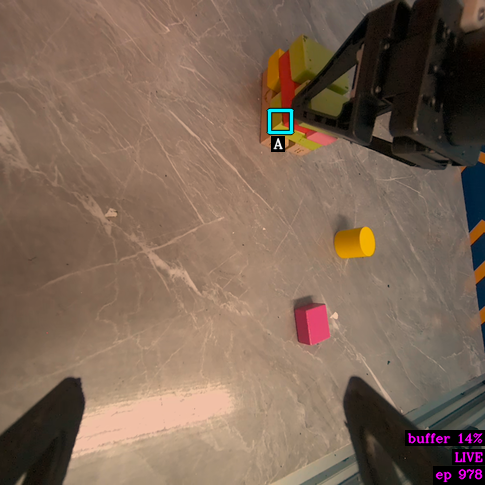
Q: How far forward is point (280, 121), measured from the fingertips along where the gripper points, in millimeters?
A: 198 millimetres from the fingertips.
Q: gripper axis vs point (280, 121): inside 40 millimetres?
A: No.
